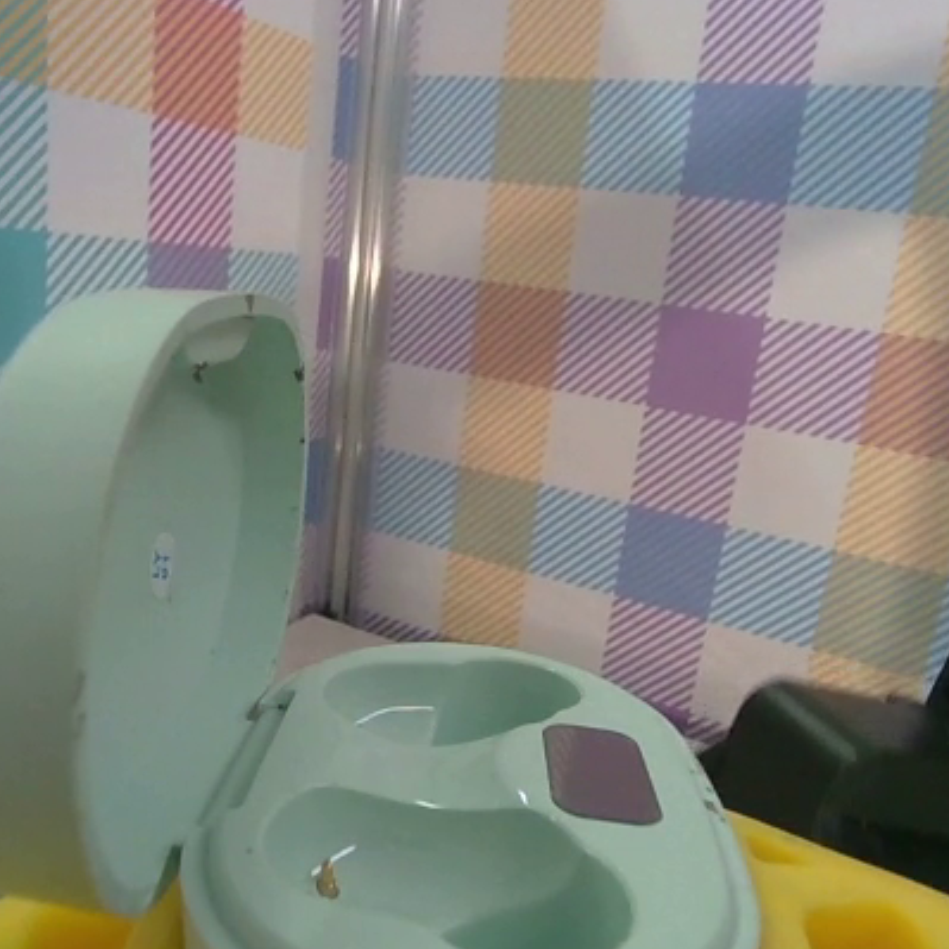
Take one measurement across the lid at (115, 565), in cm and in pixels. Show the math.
Physical span ≈ 3.8 cm
Edges: (79, 904), (145, 292)
Span in the image = √((145 − 79)² + (904 − 292)²) = 616 px
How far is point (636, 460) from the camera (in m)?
0.831
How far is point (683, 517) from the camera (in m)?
0.819
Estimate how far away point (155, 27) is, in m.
0.656
